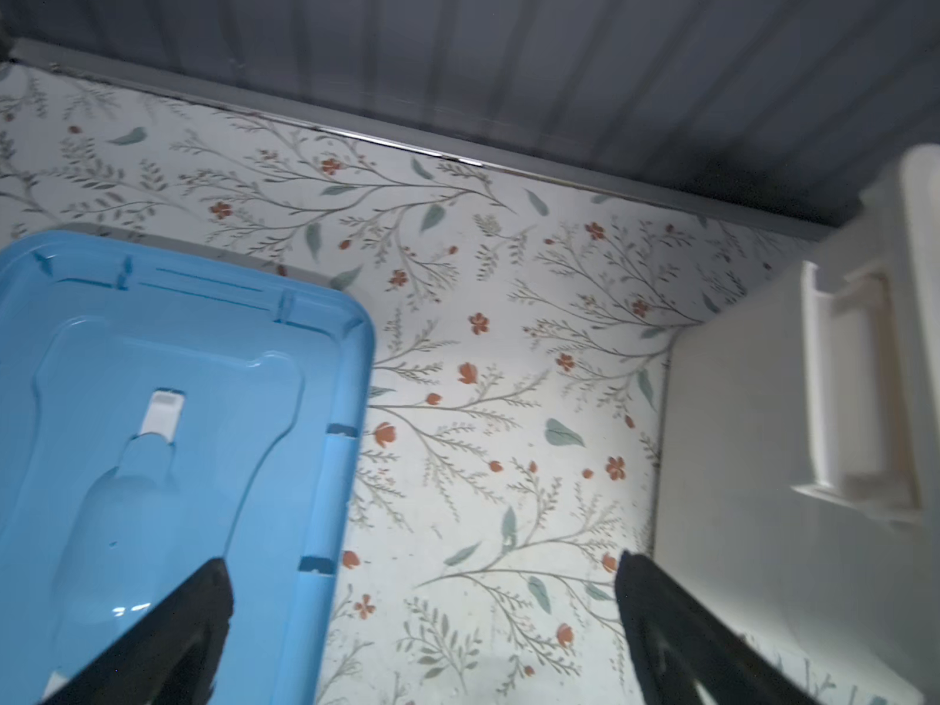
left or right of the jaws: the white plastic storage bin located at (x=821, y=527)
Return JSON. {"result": "right"}
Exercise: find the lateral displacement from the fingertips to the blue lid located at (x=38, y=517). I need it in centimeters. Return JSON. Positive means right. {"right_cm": -21.3}
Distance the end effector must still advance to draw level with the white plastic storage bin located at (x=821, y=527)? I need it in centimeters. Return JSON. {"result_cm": 5.8}
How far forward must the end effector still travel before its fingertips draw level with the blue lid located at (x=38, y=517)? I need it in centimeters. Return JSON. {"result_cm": 9.9}
